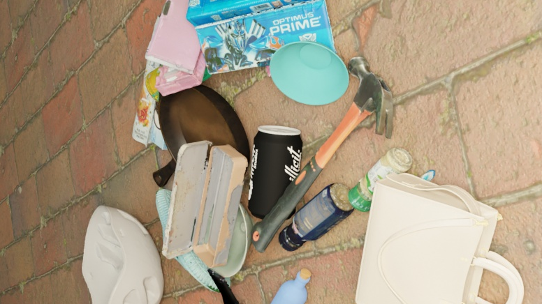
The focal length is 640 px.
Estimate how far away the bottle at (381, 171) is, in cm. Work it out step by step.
Opposite edges: (408, 151), (353, 207)
True size: about 11.1 cm
Size in pixels = sqrt((408 - 353)^2 + (207 - 151)^2) = 78 px
Distance = focal length * true size / size in pixels = 640 * 11.1 / 78 = 91.1 cm
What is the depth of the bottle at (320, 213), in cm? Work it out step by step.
Opposite edges: (280, 244), (348, 189)
True size: about 13.7 cm
Size in pixels = sqrt((348 - 280)^2 + (244 - 189)^2) = 87 px
Distance = focal length * true size / size in pixels = 640 * 13.7 / 87 = 100.8 cm
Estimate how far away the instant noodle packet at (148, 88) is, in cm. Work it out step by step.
Opposite edges: (157, 17), (150, 142)
True size: about 27.0 cm
Size in pixels = sqrt((157 - 150)^2 + (142 - 17)^2) = 125 px
Distance = focal length * true size / size in pixels = 640 * 27.0 / 125 = 138.2 cm
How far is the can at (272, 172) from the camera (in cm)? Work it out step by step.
Opposite edges: (273, 125), (262, 218)
True size: about 15.5 cm
Size in pixels = sqrt((273 - 262)^2 + (218 - 125)^2) = 94 px
Distance = focal length * true size / size in pixels = 640 * 15.5 / 94 = 105.5 cm
